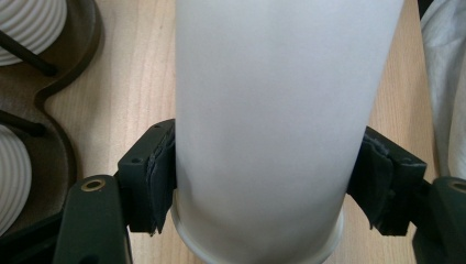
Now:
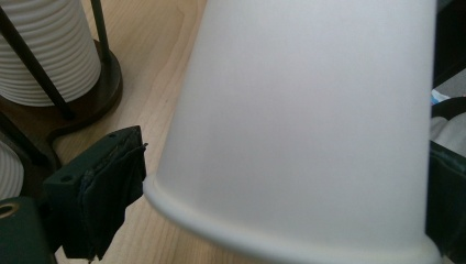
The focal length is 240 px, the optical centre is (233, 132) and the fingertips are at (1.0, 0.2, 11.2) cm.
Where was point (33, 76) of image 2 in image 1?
out of view
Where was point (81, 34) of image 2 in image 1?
out of view
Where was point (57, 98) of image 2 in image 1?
[23, 52]
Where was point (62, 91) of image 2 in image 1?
[24, 42]
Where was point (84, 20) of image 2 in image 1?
out of view
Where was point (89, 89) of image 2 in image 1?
[60, 31]
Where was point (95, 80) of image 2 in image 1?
[63, 17]
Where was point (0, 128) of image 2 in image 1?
out of view
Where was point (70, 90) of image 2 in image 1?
[36, 38]
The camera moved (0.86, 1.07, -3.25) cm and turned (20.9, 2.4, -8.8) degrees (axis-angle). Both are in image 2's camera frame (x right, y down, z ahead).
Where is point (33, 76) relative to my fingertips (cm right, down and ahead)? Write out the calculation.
Match in image 1: out of view, so can't triangulate
Estimated depth ≈ 14.0 cm
Right of the camera = (x - centre x) × depth / focal length = (33 - 233) × 14.0 / 240 = -11.7 cm
Down from the camera = (y - centre y) × depth / focal length = (76 - 132) × 14.0 / 240 = -3.3 cm
Offset = (right, down, depth) - fingertips = (-11.7, -3.3, 14.0) - (1.0, 0.2, 11.2) = (-12.7, -3.5, 2.8) cm
Would the fingertips close on that exact spot? no
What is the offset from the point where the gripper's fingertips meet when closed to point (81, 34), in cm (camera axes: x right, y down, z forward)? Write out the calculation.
Match in image 1: out of view, so can't triangulate
Estimated depth ≈ 16.6 cm
Right of the camera = (x - centre x) × depth / focal length = (81 - 233) × 16.6 / 240 = -10.5 cm
Down from the camera = (y - centre y) × depth / focal length = (34 - 132) × 16.6 / 240 = -6.8 cm
Offset = (right, down, depth) - fingertips = (-10.5, -6.8, 16.6) - (1.0, 0.2, 11.2) = (-11.5, -7.0, 5.4) cm
Would the fingertips close on that exact spot? no
